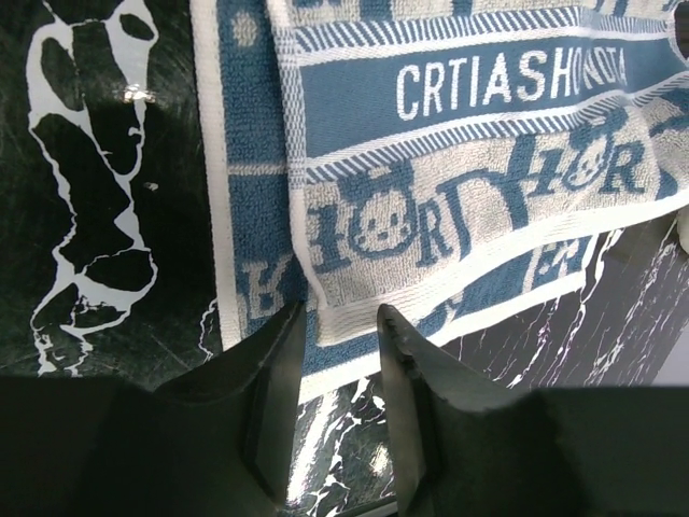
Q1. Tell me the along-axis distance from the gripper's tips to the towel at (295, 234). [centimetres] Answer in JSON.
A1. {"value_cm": 1}

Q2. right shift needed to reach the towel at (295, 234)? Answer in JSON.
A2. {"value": false}

